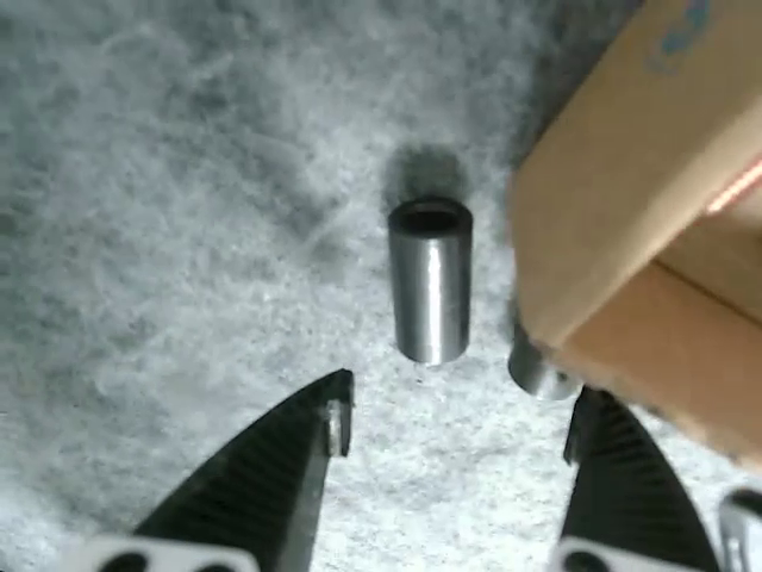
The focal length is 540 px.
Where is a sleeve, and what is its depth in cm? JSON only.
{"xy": [429, 283], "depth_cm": 11.5}
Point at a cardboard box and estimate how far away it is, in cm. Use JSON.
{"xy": [631, 238], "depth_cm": 6.7}
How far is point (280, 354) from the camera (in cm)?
15.3
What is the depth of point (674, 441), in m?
0.15
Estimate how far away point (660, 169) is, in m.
0.07
